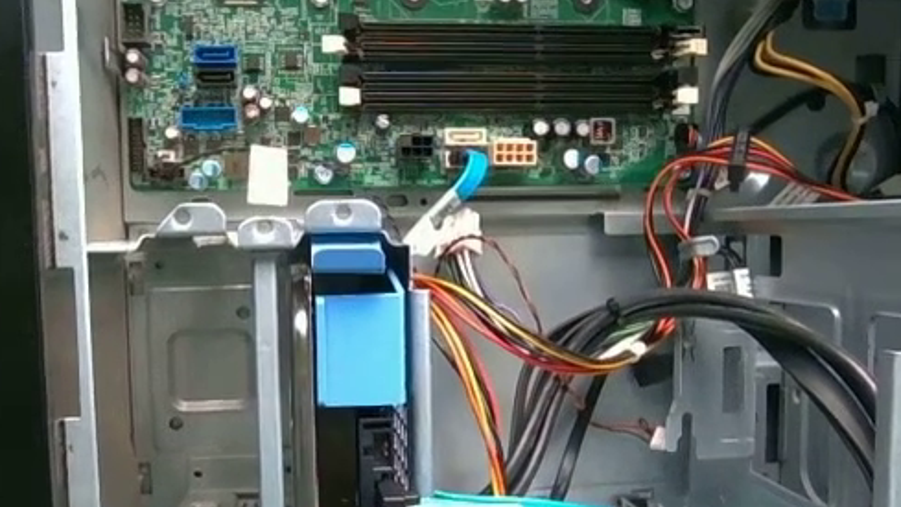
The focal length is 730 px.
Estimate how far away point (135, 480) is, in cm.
31.4
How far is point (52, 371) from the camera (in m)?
0.15
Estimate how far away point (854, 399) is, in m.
0.22
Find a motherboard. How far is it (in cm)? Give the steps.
Location: (365, 4)
Endpoints: (122, 11), (691, 11)
Size in the image = 691 - 122 = 569 px
True size ≈ 24.6 cm
Distance = focal length × true size / size in the image = 730 × 24.6 / 569 = 31.6 cm
